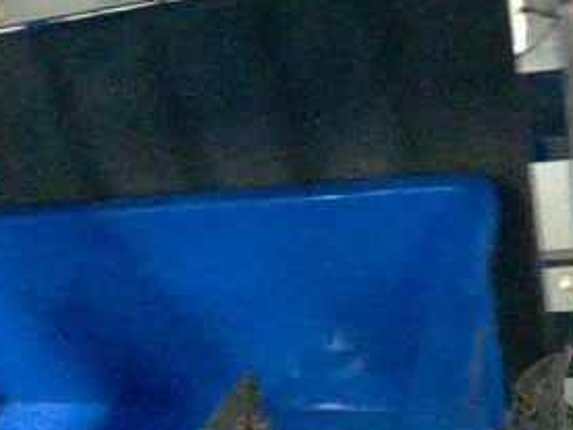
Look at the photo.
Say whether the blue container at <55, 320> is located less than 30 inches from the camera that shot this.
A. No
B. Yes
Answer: B. Yes
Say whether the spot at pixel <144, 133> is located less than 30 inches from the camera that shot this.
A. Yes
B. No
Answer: A. Yes
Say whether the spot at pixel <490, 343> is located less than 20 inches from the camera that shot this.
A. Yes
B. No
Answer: A. Yes
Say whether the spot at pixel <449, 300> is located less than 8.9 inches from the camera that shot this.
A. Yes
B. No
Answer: B. No
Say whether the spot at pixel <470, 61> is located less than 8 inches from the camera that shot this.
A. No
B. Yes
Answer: A. No
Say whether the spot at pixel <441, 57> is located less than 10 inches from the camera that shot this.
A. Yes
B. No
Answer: B. No
